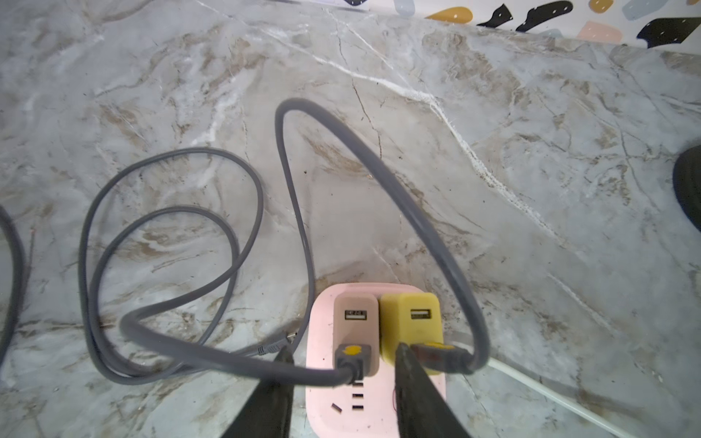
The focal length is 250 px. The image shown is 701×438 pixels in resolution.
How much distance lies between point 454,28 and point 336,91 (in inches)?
6.92

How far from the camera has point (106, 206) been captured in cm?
23.4

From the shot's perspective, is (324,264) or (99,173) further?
(99,173)

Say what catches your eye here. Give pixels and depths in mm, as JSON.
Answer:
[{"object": "yellow charger", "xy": [411, 322], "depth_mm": 135}, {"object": "pink power strip", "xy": [341, 413], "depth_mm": 164}, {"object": "beige charger", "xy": [356, 317], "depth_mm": 138}]

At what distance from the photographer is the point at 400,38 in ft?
0.995

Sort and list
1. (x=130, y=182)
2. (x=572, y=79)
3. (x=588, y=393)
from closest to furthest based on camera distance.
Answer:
(x=588, y=393) → (x=130, y=182) → (x=572, y=79)

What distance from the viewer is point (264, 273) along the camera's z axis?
0.715 ft

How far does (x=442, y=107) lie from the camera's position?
0.897 feet

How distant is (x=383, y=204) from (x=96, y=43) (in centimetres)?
38.2

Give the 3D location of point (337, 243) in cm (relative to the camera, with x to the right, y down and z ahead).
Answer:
(-0.7, 2.2, 22.6)

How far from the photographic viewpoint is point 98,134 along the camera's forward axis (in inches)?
10.11

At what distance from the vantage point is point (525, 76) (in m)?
0.287

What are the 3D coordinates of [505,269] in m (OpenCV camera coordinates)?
(0.144, 0.044, 0.222)

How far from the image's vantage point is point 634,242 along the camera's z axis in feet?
0.754

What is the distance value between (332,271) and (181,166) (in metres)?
0.181

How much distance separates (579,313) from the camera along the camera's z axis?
0.211 m

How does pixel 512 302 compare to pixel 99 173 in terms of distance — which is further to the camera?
pixel 99 173

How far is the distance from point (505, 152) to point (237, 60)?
1.038 feet
